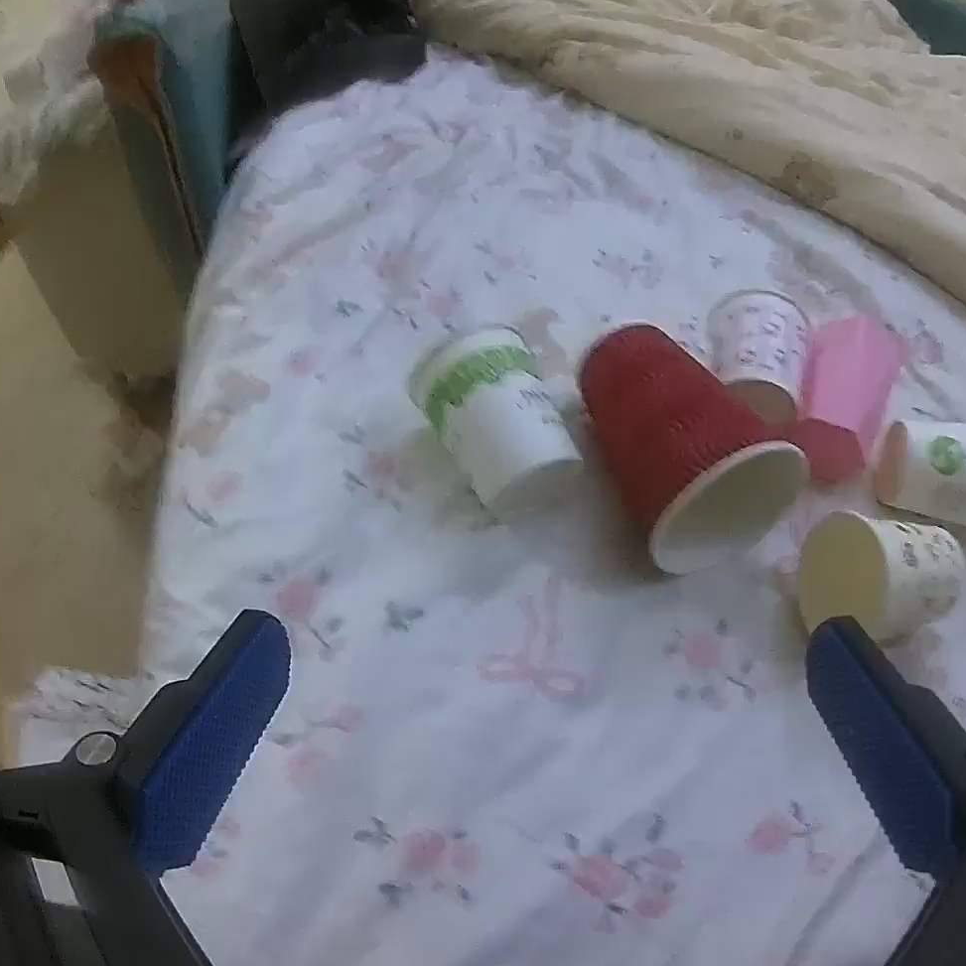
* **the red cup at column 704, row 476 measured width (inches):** 2.9
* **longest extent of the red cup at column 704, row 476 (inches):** 5.1
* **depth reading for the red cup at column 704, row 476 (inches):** 9.9
